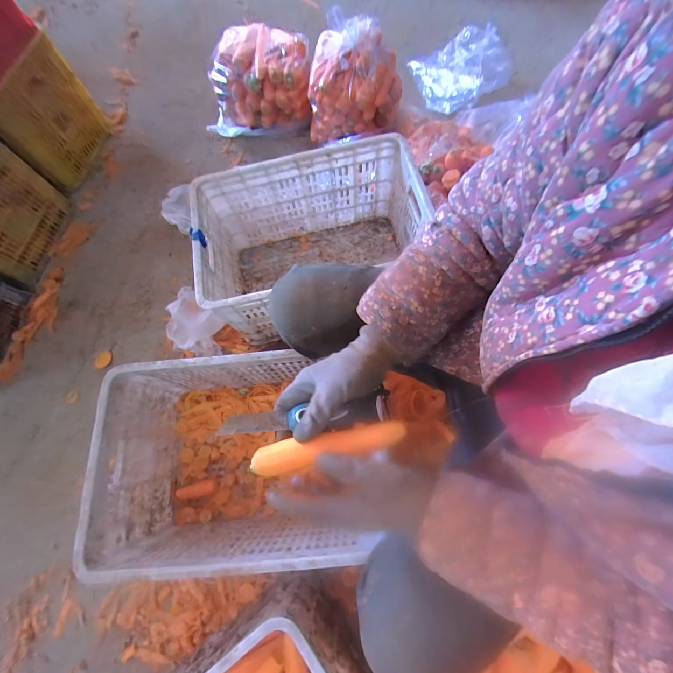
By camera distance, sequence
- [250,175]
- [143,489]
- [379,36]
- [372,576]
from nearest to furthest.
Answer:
[372,576], [143,489], [250,175], [379,36]

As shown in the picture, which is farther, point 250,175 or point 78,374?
point 78,374

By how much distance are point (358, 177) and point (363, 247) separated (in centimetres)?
19.8

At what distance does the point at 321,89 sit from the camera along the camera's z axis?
0.923 metres

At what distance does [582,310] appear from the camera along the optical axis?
18.1 centimetres

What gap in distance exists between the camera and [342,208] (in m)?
0.946

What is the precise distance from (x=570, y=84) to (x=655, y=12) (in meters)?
0.051

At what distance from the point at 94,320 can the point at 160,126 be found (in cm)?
100.0

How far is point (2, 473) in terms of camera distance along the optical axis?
86.8 cm

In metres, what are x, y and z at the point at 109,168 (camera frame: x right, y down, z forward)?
(-0.952, -0.704, 1.263)

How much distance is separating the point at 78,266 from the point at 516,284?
1.384 metres

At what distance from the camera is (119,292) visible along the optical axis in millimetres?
1045

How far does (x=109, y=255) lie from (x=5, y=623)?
1066 millimetres

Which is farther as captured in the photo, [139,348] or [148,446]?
[139,348]

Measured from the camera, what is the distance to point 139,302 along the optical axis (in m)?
1.030

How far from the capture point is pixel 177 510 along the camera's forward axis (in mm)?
737

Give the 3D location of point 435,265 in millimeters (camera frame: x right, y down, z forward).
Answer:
(104, -74, 318)

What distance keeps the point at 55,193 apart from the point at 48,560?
4.030 feet

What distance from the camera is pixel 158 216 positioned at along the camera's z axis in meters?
1.191

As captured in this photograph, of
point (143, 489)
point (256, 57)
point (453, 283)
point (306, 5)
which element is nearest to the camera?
point (453, 283)

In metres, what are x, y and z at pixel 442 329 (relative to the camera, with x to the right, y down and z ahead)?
(0.118, -0.008, 0.335)

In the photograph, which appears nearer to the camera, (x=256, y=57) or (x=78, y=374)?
(x=78, y=374)

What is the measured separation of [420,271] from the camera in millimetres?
316
